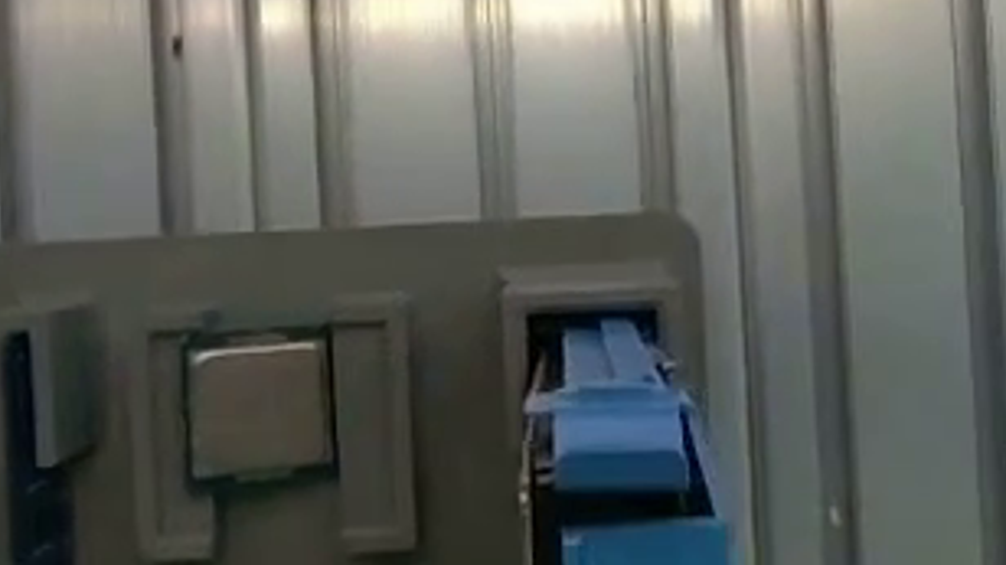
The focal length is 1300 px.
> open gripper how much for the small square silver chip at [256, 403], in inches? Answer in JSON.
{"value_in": 1.3}
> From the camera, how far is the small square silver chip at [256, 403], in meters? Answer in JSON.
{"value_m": 0.302}
